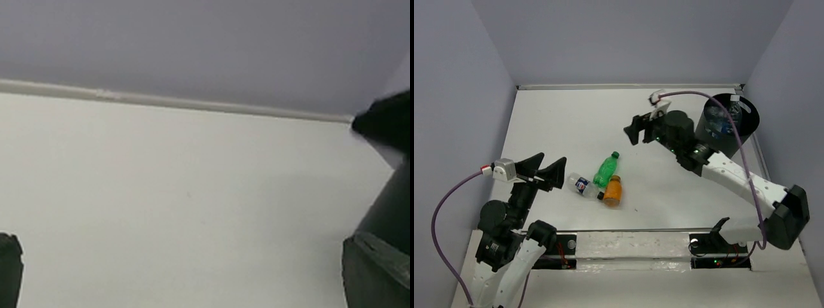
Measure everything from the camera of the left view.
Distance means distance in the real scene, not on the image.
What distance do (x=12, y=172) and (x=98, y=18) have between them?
0.261m

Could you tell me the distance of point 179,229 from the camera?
2.228 feet

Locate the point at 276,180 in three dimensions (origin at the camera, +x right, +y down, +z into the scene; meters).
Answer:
(0.105, 0.040, 0.849)

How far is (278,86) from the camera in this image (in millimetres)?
1017

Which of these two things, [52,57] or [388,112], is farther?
[52,57]

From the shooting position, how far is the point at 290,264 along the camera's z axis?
706 millimetres

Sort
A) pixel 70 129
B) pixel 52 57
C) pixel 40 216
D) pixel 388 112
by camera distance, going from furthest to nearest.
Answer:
pixel 52 57, pixel 70 129, pixel 40 216, pixel 388 112

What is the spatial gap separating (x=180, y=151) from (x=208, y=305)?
270 mm

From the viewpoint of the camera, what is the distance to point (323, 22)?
3.159ft

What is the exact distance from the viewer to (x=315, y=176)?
900 millimetres

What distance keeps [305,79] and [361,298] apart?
3.024 ft

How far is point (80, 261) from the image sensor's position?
0.582 metres

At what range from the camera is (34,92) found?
2.619 feet

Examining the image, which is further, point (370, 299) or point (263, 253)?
point (263, 253)

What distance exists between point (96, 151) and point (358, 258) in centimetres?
62.6

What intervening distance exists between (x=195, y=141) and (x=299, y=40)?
26.7 cm

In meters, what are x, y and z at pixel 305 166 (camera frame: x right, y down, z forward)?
(0.157, 0.019, 0.914)

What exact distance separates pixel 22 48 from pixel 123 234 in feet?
1.018

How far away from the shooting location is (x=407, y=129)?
0.356 m

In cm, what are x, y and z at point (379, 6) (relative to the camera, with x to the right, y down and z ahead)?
(29.4, -24.7, 98.8)

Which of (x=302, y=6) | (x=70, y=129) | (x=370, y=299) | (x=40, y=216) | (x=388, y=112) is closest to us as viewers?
(x=370, y=299)

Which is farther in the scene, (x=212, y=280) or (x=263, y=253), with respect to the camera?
(x=263, y=253)

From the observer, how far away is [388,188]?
0.712 metres
